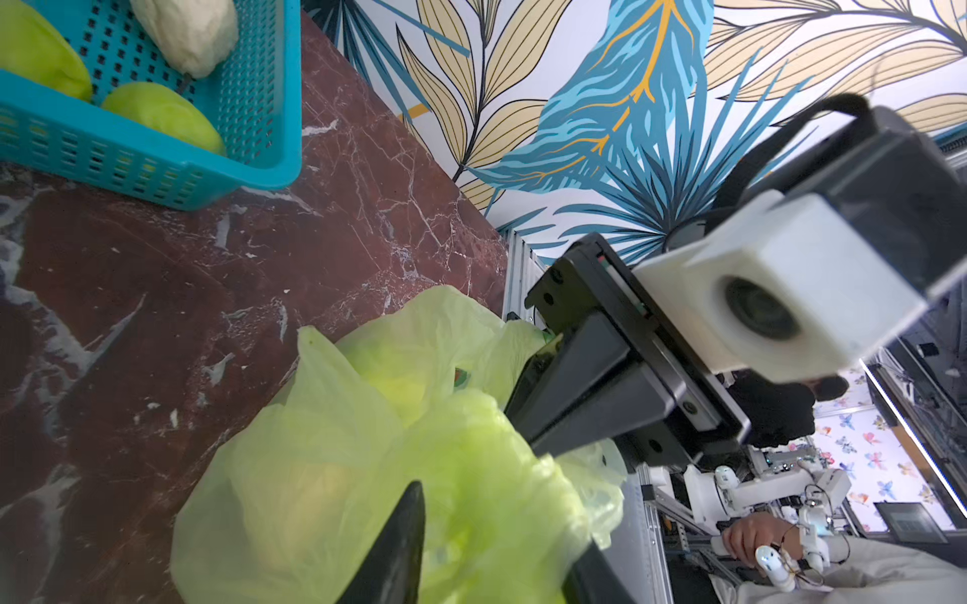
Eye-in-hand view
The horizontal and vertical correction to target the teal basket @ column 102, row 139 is 18.8 cm to the left and 7.9 cm up.
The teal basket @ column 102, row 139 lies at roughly 16.7 cm from the camera.
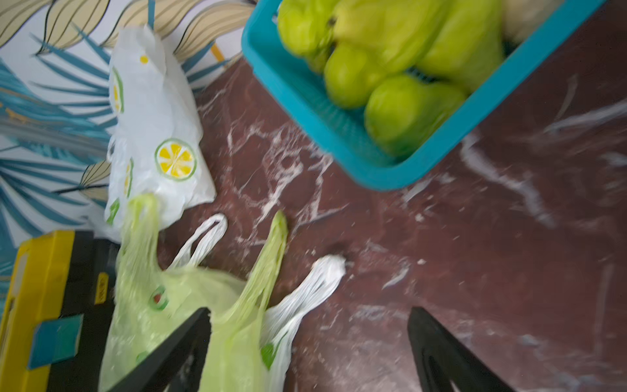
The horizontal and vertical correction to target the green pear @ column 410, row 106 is 8.3 cm to the right and 6.6 cm up.
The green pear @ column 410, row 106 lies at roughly 18.3 cm from the camera.
